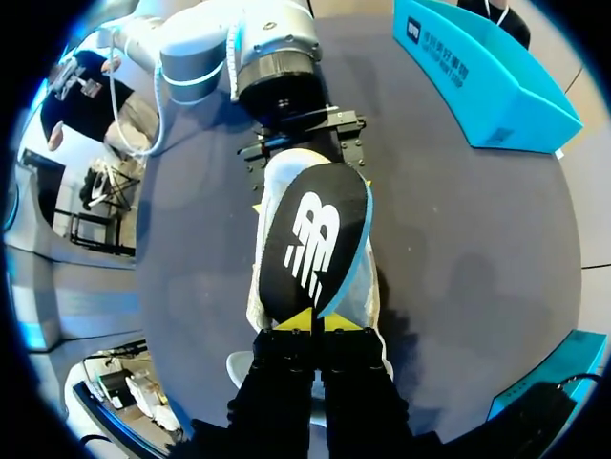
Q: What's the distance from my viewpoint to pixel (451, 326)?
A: About 18.9 cm.
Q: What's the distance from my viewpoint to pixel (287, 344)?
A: About 8.0 cm.
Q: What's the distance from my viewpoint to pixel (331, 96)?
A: About 26.6 cm.
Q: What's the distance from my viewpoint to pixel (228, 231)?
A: About 25.5 cm.
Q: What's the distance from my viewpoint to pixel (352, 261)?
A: About 9.7 cm.
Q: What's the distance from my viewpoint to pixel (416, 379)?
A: About 18.4 cm.
